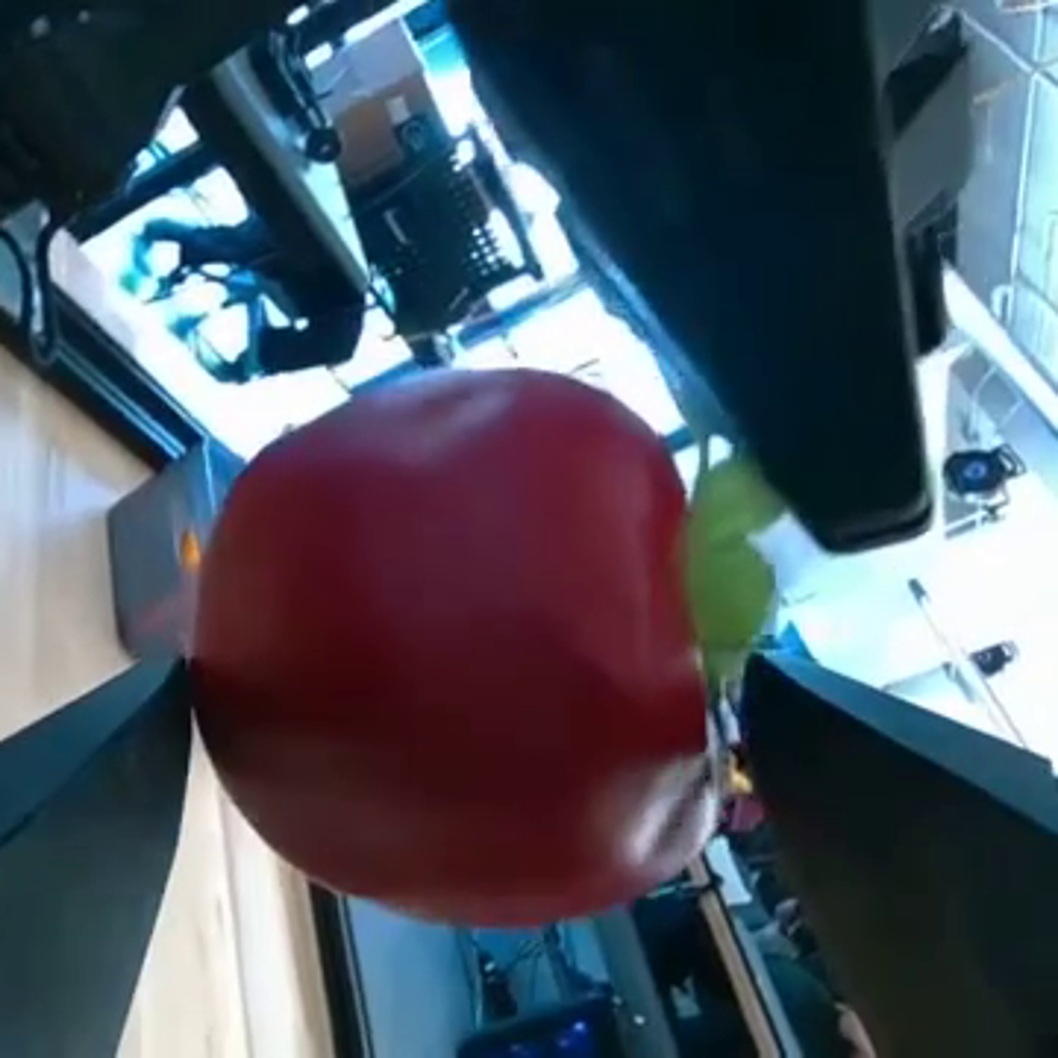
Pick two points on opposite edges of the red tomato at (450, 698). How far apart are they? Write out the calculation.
Real size ~ 5.9 cm
Endpoints: (423, 376), (470, 921)
Size in the image = sqrt((470 - 423)**2 + (921 - 376)**2) = 547 px
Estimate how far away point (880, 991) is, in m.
0.082
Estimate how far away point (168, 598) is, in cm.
55.6
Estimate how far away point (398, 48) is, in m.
2.324
